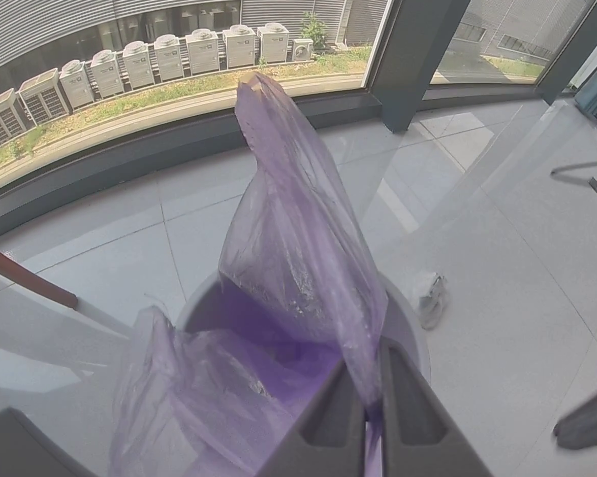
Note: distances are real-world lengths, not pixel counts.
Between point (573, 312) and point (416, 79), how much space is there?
0.776m

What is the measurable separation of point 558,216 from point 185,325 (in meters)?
1.040

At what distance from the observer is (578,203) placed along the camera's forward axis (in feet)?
2.147

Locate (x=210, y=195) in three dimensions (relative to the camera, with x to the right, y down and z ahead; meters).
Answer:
(-0.190, -0.088, 0.564)

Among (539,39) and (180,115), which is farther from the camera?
(539,39)

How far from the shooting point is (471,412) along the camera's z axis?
37.6 centimetres

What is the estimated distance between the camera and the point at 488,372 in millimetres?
410

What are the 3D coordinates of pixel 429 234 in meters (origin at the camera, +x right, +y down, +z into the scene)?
(0.295, -0.005, 0.552)

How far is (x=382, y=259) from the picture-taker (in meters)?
0.519

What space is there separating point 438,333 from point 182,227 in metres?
0.540

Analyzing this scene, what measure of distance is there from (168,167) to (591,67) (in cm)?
284.6

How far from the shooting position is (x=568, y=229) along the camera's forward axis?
590 mm

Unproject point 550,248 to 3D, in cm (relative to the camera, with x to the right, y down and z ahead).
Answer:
(72.4, 5.3, 55.1)

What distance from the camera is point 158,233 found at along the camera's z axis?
51.6 centimetres

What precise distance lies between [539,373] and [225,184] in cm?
81.8

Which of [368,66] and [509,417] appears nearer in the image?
[509,417]

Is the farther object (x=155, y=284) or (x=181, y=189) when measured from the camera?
(x=181, y=189)

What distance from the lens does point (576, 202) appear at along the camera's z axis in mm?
656

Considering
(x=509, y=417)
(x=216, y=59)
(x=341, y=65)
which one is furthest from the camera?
(x=341, y=65)

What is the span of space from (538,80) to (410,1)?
1.454 meters

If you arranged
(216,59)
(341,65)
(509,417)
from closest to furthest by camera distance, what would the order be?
(509,417), (216,59), (341,65)

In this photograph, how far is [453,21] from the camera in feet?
1.322

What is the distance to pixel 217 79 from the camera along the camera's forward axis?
1.815ft
